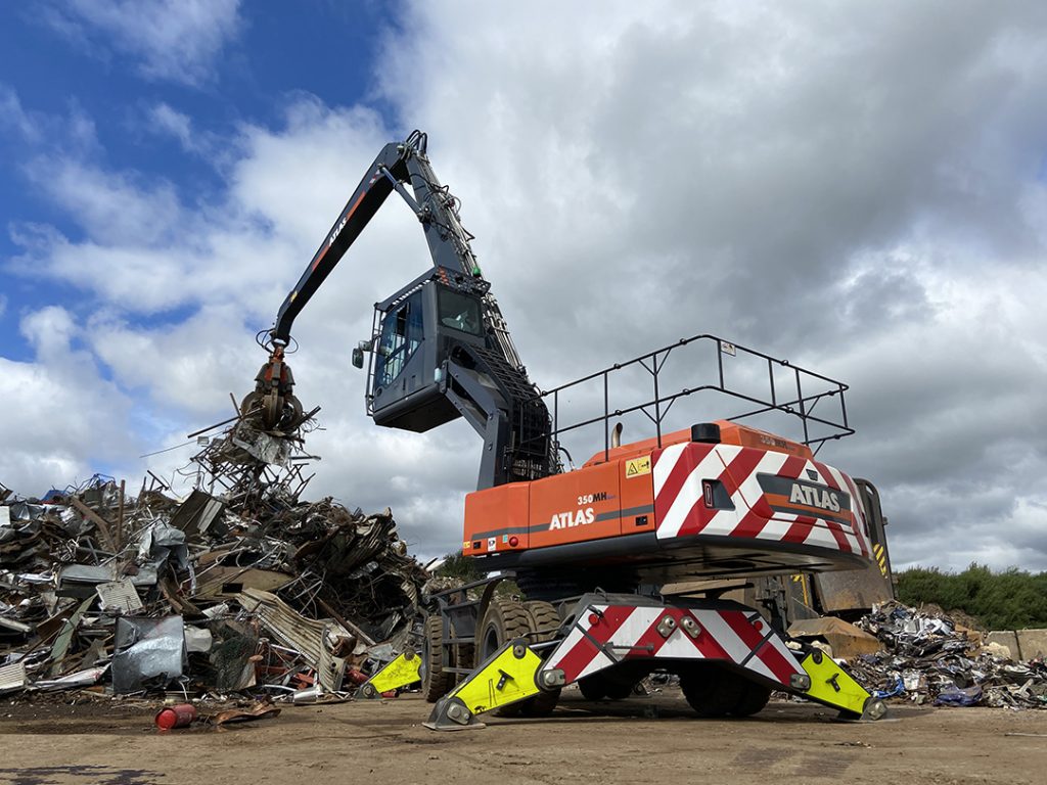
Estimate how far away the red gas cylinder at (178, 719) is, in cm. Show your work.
Edges: (154, 721), (196, 713)
Real size ≈ 32.9 cm
Apparent size = √((196 − 154)² + (721 − 713)²) = 43 px
Focal length ≈ 790 px
Distance = focal length × real size / apparent size = 790 × 32.9 / 43 = 604.4 cm
